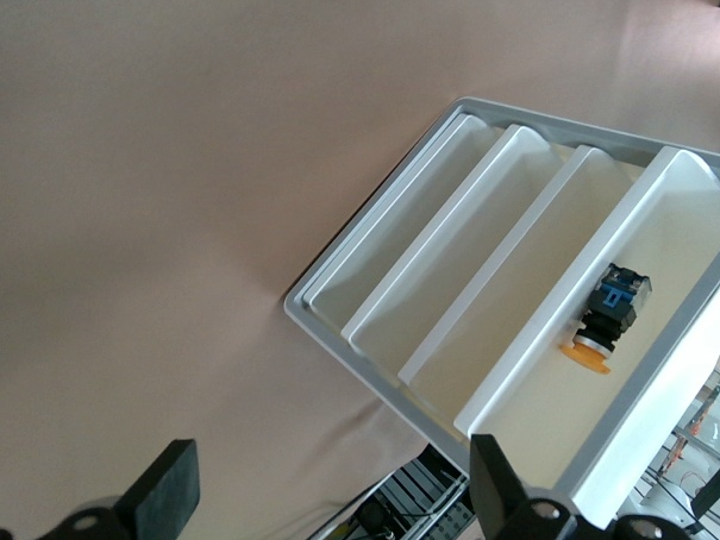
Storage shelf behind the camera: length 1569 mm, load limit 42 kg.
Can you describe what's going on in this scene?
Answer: A white organizer with a grey rim and several long compartments sits on a plain brownish surface. One compartment holds a small black part with a blue marking and an orange end, while the others look empty. Dark gripper fingers show at the bottom edge, with some metal equipment and cables in the lower right.
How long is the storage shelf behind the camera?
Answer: The storage shelf is 1569 mm long.
What's the distance to pixel (587, 507) from the camera position (millimeters)? Just the number.
Answer: 316
Along the viewing direction, how far away is the orange-capped button located at (606, 321) (millimeters)? Just the number.
Answer: 314
Guess how far pixel (688, 164) is from the lens. Give it in millimeters. Just the number.
Answer: 321
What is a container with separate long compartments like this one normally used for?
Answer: It is normally used to keep small items sorted and apart from each other.
How far from the orange-capped button located at (606, 321) is pixel (301, 349) (millimeters)? Just the number.
Answer: 302
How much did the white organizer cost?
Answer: The photo doesn't show a price, so I can't tell how much it cost.
